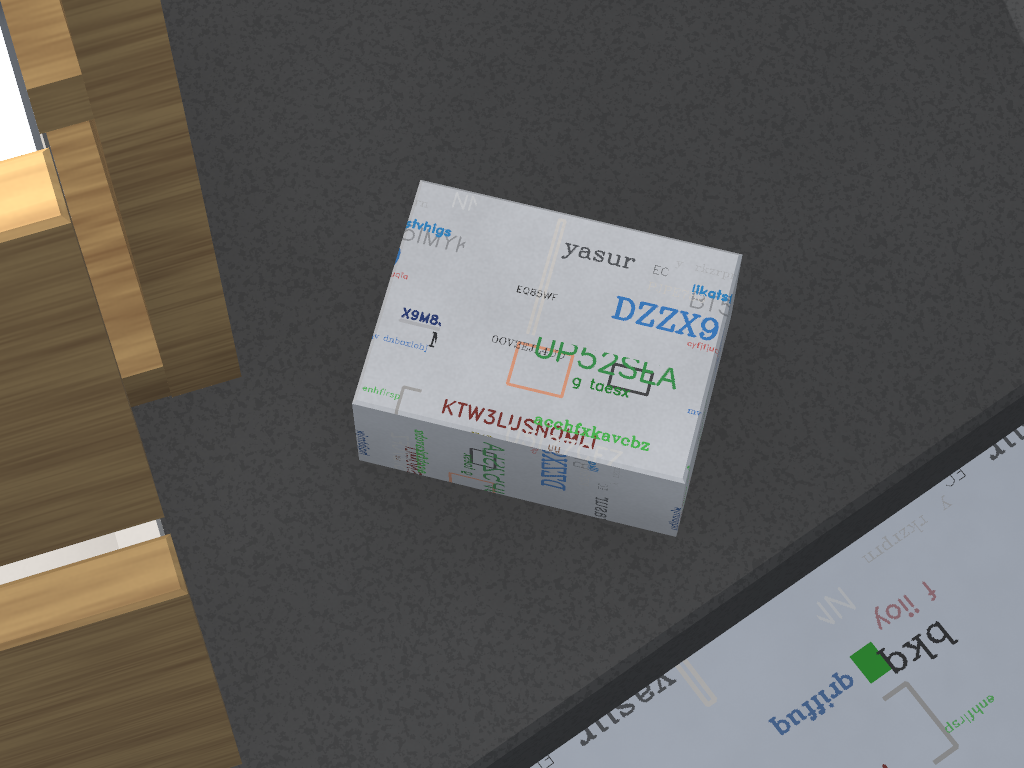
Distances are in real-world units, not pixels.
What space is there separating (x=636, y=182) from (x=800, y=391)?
6.7 centimetres

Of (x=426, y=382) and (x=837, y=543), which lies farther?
(x=837, y=543)

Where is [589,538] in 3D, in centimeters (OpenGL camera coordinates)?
(1.8, -3.6, -63.4)

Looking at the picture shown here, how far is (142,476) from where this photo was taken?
45.3 cm

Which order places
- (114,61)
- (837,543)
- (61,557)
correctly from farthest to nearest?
(837,543)
(61,557)
(114,61)

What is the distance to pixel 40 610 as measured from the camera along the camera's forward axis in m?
0.49

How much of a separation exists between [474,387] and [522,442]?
1.7cm

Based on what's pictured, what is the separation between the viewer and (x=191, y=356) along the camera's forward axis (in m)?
0.63

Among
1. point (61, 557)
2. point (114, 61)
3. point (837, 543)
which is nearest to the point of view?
point (114, 61)

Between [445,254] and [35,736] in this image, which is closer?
[35,736]

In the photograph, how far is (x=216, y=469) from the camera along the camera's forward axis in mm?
640

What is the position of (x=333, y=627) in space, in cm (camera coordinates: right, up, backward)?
(-4.0, -5.5, -62.5)

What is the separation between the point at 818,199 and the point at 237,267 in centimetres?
14.1

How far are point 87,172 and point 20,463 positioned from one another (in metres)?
0.23

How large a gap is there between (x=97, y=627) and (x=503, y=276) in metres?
0.16

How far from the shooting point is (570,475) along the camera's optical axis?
615mm

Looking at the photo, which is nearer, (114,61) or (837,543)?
(114,61)

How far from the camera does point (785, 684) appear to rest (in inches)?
60.85

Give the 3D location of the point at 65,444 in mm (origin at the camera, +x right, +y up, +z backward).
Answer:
(-70, -9, -432)

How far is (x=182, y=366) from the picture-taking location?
63.4cm

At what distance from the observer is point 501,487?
0.63 meters

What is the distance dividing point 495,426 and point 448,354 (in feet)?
0.07

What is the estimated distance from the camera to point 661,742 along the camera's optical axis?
5.026ft
